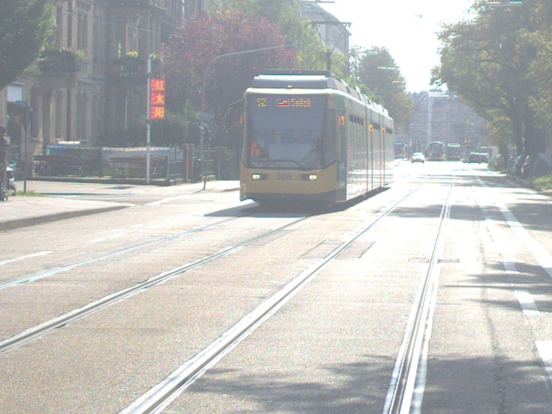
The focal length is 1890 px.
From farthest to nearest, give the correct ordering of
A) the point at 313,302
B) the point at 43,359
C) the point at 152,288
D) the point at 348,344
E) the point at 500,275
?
the point at 500,275, the point at 152,288, the point at 313,302, the point at 348,344, the point at 43,359

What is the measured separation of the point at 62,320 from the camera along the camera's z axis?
1686 cm

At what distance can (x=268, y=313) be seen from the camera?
17.9 m

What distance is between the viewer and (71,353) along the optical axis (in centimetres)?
1407

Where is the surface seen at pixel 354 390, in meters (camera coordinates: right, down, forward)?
(0.50, 1.18, 12.21)

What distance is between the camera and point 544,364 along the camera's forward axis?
45.3 feet

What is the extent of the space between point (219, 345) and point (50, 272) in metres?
8.56

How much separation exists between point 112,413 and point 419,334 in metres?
5.56

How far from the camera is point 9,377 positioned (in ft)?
41.6

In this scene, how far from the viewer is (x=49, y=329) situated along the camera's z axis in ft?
52.4

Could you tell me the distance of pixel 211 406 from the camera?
11.4 m

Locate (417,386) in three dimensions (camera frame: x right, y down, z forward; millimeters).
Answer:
(952, 1201, 12703)

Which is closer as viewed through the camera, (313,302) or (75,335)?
(75,335)

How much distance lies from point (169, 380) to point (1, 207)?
3082cm

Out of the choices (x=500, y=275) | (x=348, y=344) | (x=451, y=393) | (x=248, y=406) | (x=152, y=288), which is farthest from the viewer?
(x=500, y=275)

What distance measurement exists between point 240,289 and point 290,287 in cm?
73

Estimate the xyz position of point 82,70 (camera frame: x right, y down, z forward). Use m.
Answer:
(-8.04, -5.65, 79.09)

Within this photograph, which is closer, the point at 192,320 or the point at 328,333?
the point at 328,333

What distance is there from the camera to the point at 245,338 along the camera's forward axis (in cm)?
1558

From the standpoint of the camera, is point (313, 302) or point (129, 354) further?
point (313, 302)

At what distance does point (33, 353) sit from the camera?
14.2m

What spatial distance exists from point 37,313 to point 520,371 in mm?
5552

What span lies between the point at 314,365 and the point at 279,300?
5824 mm
